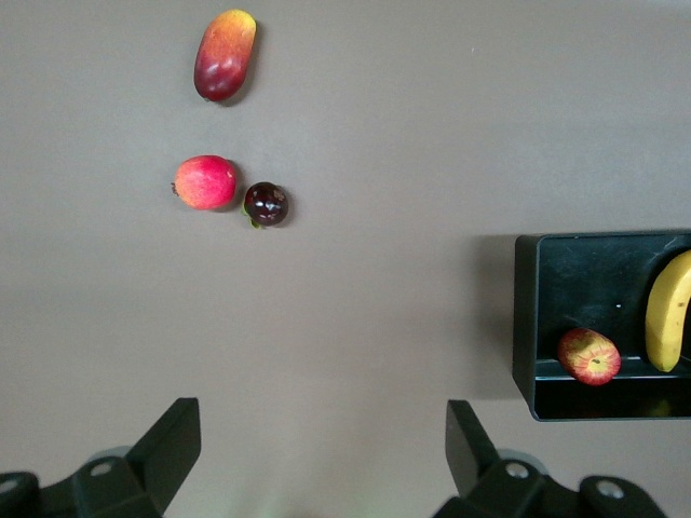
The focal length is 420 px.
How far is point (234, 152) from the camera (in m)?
0.60
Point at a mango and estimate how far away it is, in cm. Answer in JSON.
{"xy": [224, 53], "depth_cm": 53.0}
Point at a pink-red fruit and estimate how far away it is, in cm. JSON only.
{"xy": [205, 182], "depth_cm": 54.6}
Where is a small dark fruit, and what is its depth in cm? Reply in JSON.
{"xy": [265, 205], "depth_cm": 55.6}
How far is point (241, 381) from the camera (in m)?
0.65
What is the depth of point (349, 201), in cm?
60.3
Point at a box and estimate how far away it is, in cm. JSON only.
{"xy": [577, 280], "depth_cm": 60.5}
